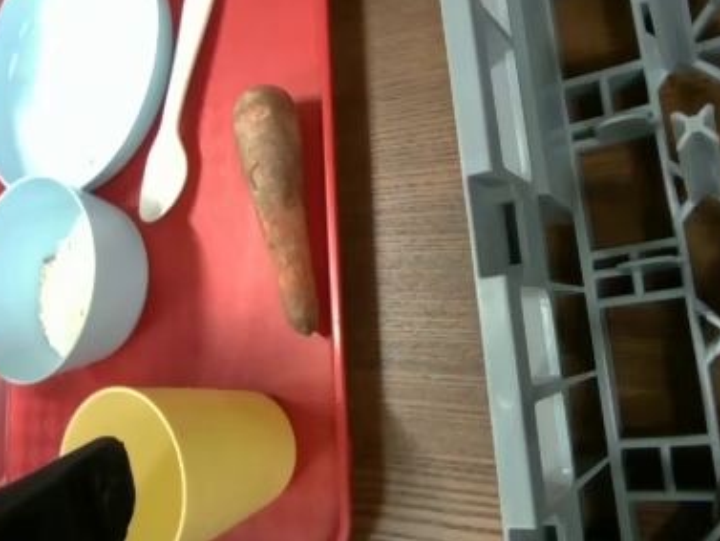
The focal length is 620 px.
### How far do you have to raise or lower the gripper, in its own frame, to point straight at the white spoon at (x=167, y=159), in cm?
down 3.4

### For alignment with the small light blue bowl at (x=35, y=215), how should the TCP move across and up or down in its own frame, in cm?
left 24.3, then down 7.1

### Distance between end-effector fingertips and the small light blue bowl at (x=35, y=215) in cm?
37.6

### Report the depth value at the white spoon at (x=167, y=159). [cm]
35.9

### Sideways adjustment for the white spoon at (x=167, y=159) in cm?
left 15.2

